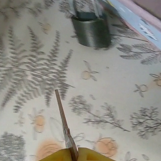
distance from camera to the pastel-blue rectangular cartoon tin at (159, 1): 8.5 cm
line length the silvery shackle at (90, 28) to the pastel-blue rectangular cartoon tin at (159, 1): 7.6 cm
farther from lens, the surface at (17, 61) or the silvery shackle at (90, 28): the surface at (17, 61)
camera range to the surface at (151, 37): 13.7 cm
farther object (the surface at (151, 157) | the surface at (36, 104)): the surface at (36, 104)
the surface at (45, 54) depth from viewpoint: 20.6 cm
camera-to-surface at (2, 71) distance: 23.3 cm
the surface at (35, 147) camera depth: 19.5 cm
